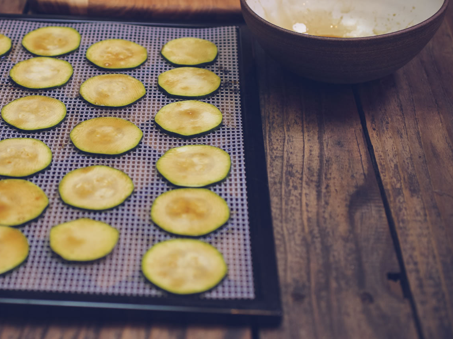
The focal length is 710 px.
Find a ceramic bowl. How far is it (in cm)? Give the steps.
Location: (342, 15)
Opposite edges: (243, 11), (443, 15)
Size in the image = sqrt((443 - 243)^2 + (15 - 11)^2) = 200 px
Physical size ≈ 17.5 cm
Distance from the camera = focal length * physical size / size in the image = 710 * 17.5 / 200 = 62.1 cm
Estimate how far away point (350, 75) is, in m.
0.560
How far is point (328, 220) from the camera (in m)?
0.501
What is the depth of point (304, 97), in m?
0.593
